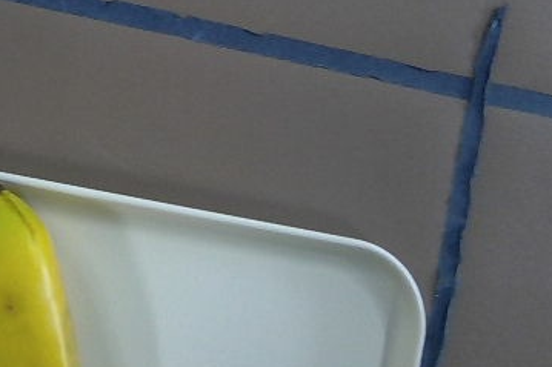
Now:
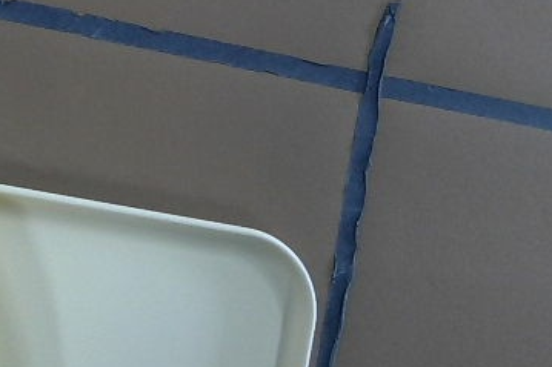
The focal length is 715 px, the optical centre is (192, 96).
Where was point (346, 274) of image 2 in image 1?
[450, 287]
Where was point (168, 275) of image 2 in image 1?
[270, 288]
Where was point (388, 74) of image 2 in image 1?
[494, 81]
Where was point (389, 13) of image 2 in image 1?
[496, 17]
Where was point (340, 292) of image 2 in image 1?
[443, 306]
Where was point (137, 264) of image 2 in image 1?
[239, 276]
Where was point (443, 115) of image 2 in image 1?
[550, 125]
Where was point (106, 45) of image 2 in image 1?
[207, 47]
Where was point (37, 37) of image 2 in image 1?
[136, 39]
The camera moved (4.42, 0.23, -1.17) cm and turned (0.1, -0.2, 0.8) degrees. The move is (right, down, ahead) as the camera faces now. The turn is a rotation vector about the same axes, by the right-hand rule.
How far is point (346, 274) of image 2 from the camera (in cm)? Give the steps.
In image 1: (450, 287)
Lens distortion: small
Corrected for the turn = (450, 287) rotated by (-0.1, 0.2, -0.8) degrees = (456, 285)
Shift in x = 456 - 346 = 110 px
Pixels from centre = 456 - 192 = 264 px
Depth = (focal length × move right - pixels from centre × move ahead) / shift = (715 × 4.42 - 264 × (-1.17)) / 110 = (3160.3 - (-308.88)) / 110 = 3469.18 / 110 = 31.5 cm
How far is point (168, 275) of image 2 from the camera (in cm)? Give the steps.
In image 1: (270, 288)
Lens distortion: small
Corrected for the turn = (270, 288) rotated by (-0.1, 0.2, -0.8) degrees = (275, 288)
Shift in x = 275 - 168 = 107 px
Pixels from centre = 275 - 192 = 83 px
Depth = (focal length × move right - pixels from centre × move ahead) / shift = (715 × 4.42 - 83 × (-1.17)) / 107 = (3160.3 - (-97.11)) / 107 = 3257.41 / 107 = 30.4 cm
